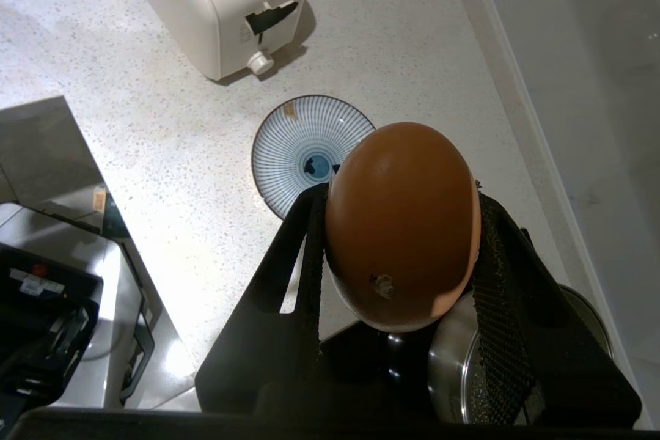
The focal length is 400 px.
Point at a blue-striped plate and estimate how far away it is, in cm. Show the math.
Pixel: (313, 129)
Endpoints: (257, 188), (344, 102)
Apparent size = sqrt((344 - 257)^2 + (188 - 102)^2) = 122 px
Real size: about 15.2 cm
Distance = focal length * real size / apparent size = 400 * 15.2 / 122 = 49.8 cm
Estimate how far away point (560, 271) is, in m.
0.63
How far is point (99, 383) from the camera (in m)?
0.93
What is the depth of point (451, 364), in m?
0.47
